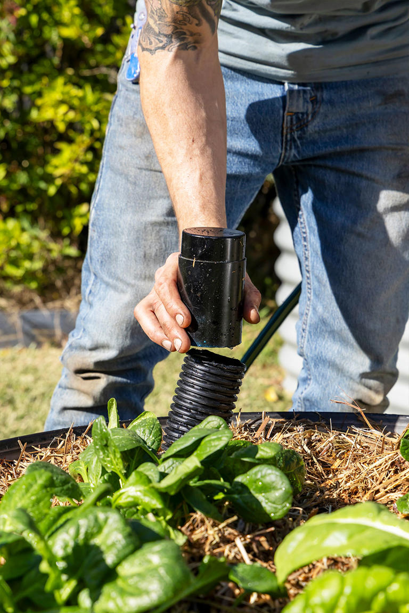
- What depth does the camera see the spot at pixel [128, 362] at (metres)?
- It's roughly 1.642 metres from the lens.
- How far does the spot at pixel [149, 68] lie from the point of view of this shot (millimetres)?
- It's 1336 millimetres away.
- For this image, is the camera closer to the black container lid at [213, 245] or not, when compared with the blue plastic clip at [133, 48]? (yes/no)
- Yes.
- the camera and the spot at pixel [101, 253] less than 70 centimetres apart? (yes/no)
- No.
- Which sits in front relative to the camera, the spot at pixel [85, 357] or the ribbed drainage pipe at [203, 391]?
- the ribbed drainage pipe at [203, 391]
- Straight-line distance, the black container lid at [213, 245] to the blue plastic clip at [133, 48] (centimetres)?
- approx 59.9 centimetres
